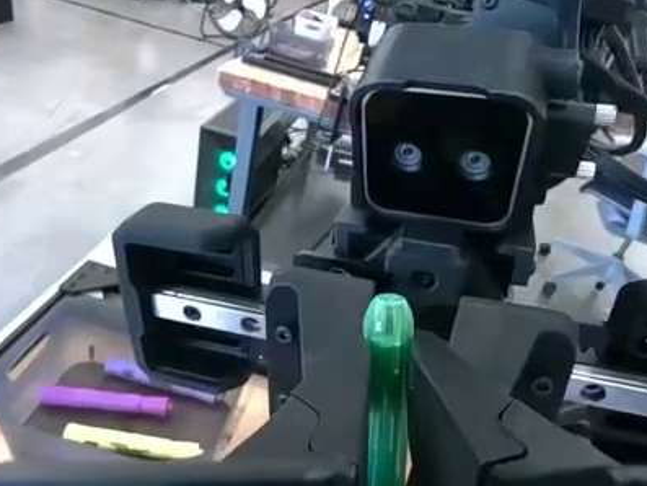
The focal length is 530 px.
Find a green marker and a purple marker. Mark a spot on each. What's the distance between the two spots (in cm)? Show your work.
Green marker: at (387, 317), depth ~ 9.6 cm
Purple marker: at (57, 395), depth ~ 49.5 cm
Gap in the image plane ~ 30.1 cm
Depth gap = 49.5 - 9.6 = 39.9 cm
Distance = sqrt(gap in the image plane**2 + depth gap**2) = sqrt(30.1**2 + 39.9**2) = 50.0 cm
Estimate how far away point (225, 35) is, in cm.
390.5
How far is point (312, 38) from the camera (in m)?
1.54
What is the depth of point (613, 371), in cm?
14.7
